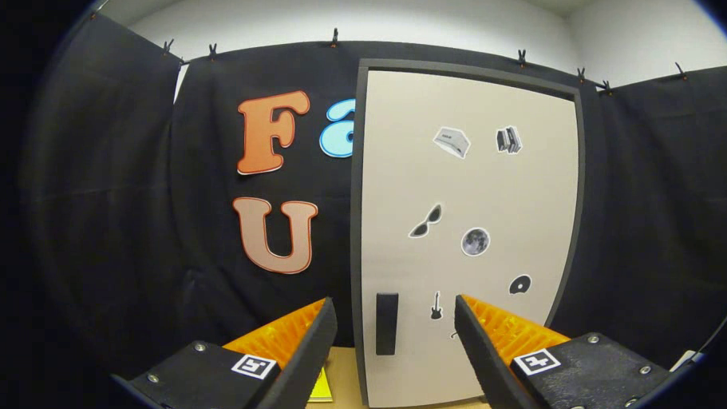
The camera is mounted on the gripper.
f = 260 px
**Question:** Find the depth of pixel 282,177. Tell me briefly.
**Answer:** About 0.760 meters from the camera.

**Question:** Which is the more distant of the black vertical handle near 386,323 and pixel 464,52? Tell me briefly.
**Answer:** It's pixel 464,52.

**Question:** How far are the black vertical handle near 386,323 and pixel 365,319 from each other? Tell me briefly.
**Answer:** Around 0.035 meters.

**Question:** At what distance from the camera does pixel 381,202 appear? Tell me briefly.
**Answer:** 0.344 meters, roughly.

**Question:** Is the camera closer to pixel 365,319 than to pixel 343,34?
**Answer:** Yes.

**Question:** Given 0.3 meters, is pixel 192,234 nearer the camera than that?
**Answer:** No.

**Question:** What's the z-distance of pixel 462,46 from the camera? Tell me briefly.
**Answer:** Estimated at 0.945 meters.

**Question:** I'm wondering how far pixel 282,177 is from pixel 464,52. Tell me briefly.
**Answer:** Roughly 0.793 meters.

